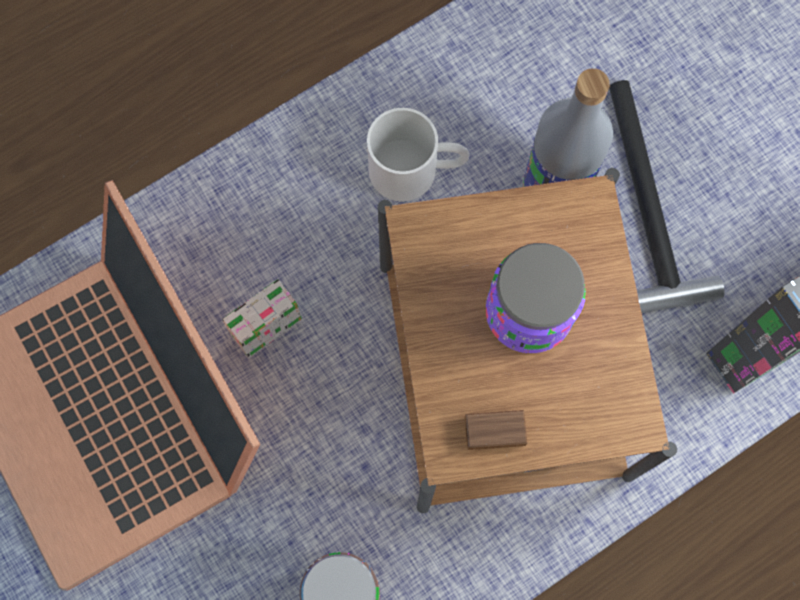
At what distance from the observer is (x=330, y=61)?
248.9 cm

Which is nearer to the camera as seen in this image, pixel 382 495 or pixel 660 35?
pixel 382 495

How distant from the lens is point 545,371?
1.153m

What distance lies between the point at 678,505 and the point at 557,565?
3.334ft

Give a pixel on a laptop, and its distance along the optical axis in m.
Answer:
[113,410], 1.338 m

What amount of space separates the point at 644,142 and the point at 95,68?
142.5cm

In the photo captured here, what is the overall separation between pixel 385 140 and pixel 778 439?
1222mm

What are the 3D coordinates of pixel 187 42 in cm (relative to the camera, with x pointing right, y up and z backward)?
(-43.4, 52.6, -249.8)

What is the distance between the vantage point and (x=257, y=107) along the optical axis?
246.2cm

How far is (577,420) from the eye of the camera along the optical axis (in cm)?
114.1

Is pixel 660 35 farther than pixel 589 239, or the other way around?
pixel 660 35

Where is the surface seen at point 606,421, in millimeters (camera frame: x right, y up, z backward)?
(192, -113, -1141)

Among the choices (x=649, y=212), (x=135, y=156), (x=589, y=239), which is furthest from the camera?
(x=135, y=156)

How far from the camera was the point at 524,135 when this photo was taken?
4.717ft

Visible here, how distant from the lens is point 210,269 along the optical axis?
1.394 metres

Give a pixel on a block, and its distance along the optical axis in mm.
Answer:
(495, 430), 1120 mm

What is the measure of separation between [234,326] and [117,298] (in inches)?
6.24

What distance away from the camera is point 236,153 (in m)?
1.430

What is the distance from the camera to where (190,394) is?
1.276 metres
